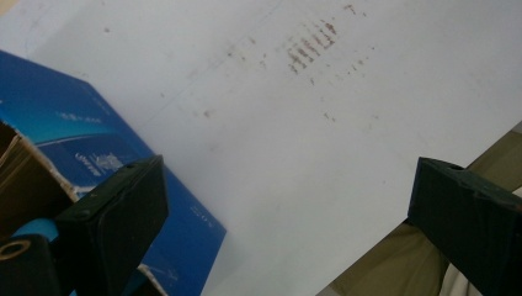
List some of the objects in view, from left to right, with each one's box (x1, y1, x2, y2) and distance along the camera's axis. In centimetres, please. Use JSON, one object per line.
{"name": "blue cardboard box", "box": [0, 51, 225, 295], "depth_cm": 20.7}
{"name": "olive green fabric", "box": [330, 132, 522, 296], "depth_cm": 42.7}

